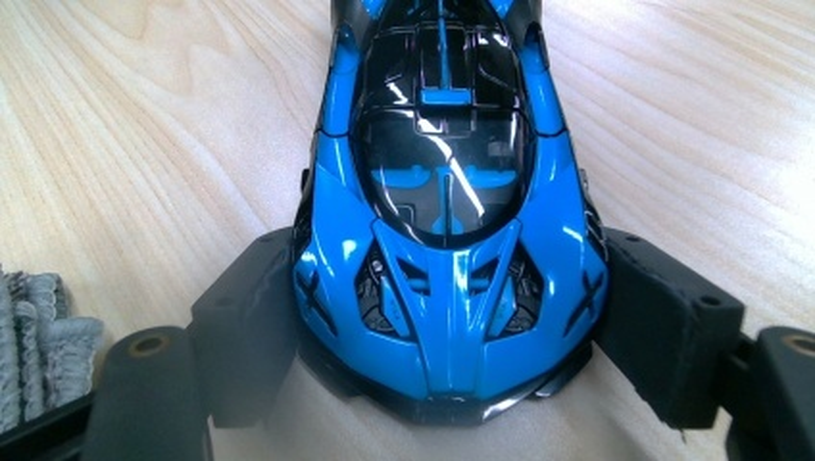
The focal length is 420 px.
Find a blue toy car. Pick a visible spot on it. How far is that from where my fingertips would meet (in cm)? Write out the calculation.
Where the fingertips would meet: pixel (439, 254), depth ≈ 11.2 cm
Blue toy car: pixel (450, 256), depth ≈ 7.7 cm
Forward = object depth − fingertip depth = 7.7 − 11.2 = -3.5 cm
Right of the fingertips ≈ -0.1 cm
Down from the fingertips ≈ -0.2 cm
Total distance = √(forward² + right² + down²) = √((-3.5)² + (-0.1)² + (-0.2)²) = 3.5 cm
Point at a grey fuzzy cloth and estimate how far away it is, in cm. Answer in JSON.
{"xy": [49, 340], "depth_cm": 9.0}
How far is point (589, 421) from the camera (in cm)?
9.2
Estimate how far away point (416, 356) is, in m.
0.07
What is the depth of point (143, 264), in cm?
11.2
